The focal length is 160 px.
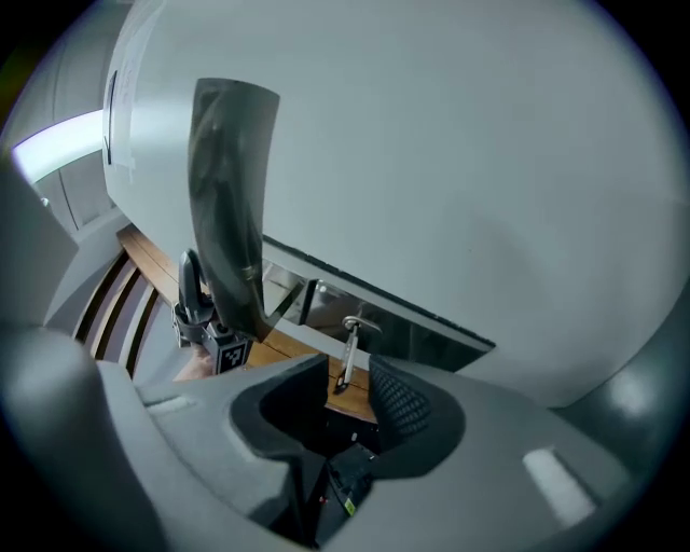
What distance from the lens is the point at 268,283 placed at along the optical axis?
0.12 meters

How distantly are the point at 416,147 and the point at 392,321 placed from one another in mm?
107

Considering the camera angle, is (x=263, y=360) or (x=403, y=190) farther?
(x=263, y=360)

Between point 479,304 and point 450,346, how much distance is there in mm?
42

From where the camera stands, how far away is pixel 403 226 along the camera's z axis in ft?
0.27

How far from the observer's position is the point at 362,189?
0.08m

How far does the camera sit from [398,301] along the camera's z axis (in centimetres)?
10.7

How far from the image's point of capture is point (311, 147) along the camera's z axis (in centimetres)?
7.3

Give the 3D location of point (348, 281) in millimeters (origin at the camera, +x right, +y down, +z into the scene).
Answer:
(2, 5, 109)

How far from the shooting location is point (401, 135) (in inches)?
2.37

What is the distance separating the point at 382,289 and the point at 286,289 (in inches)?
2.85

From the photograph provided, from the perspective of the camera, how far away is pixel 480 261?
0.08 meters

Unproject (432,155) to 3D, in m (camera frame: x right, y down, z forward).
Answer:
(0.041, -0.056, 0.061)

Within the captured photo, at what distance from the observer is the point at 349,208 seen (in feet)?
0.28

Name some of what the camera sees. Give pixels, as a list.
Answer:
- thin metal key (346, 356)

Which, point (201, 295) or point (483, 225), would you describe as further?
point (201, 295)

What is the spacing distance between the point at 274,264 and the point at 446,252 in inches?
4.42

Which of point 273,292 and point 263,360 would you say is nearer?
point 273,292
